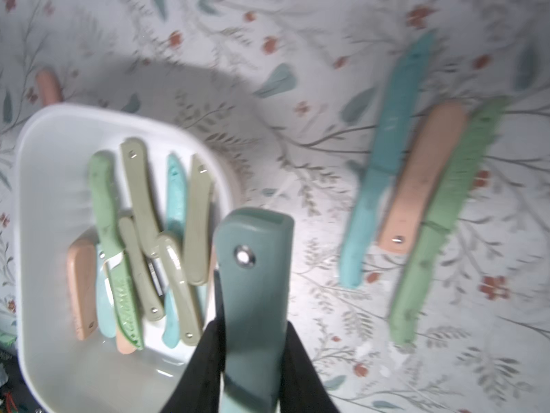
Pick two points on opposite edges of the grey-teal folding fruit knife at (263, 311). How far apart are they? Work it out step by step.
True span ≈ 2.1 cm
Edge pixels: (223, 309), (287, 313)
Apparent span = √((287 − 223)² + (313 − 309)²) = 64 px
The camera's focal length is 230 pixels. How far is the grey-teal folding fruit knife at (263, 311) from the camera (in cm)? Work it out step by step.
Depth = focal length × true span ÷ apparent span = 230 × 2.1 ÷ 64 = 7.5 cm
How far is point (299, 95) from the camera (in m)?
0.173
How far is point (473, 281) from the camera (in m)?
0.167
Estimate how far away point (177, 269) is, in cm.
19.3
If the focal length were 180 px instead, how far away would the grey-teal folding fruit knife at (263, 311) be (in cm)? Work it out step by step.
Depth = focal length × true span ÷ apparent span = 180 × 2.1 ÷ 64 = 5.9 cm
